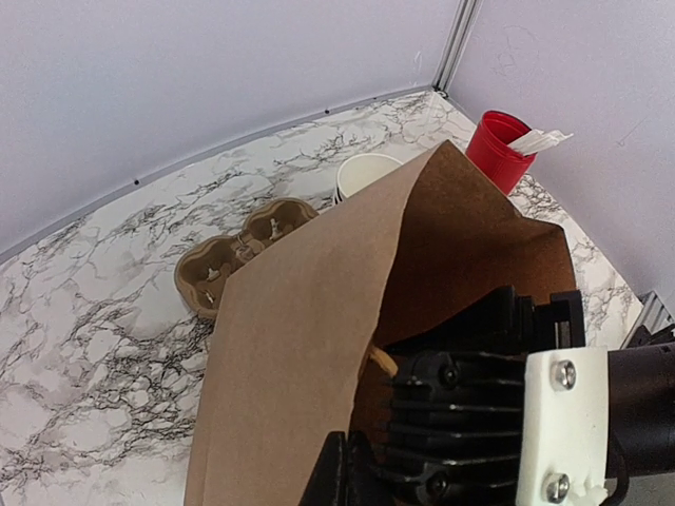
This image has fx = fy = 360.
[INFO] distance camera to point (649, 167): 0.492 m
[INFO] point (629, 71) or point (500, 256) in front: Point (500, 256)
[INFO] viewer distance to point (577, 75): 0.538 m
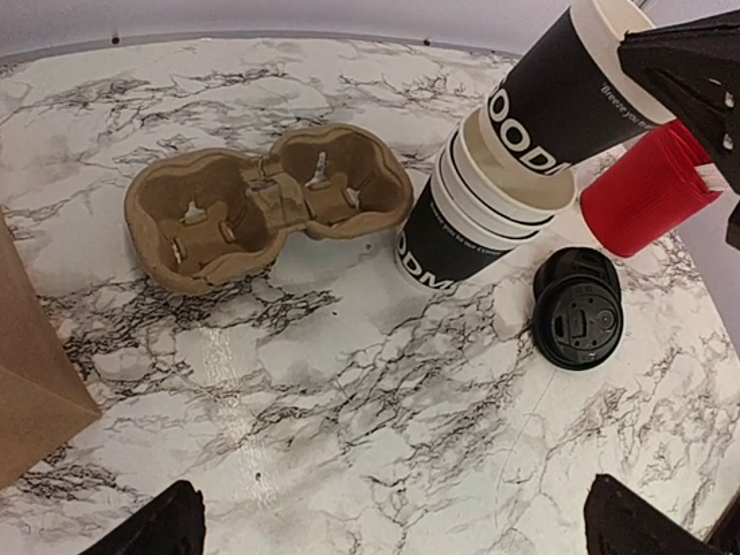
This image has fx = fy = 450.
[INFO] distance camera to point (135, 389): 0.263 m
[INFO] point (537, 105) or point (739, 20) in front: Point (739, 20)
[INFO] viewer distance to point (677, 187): 0.389 m
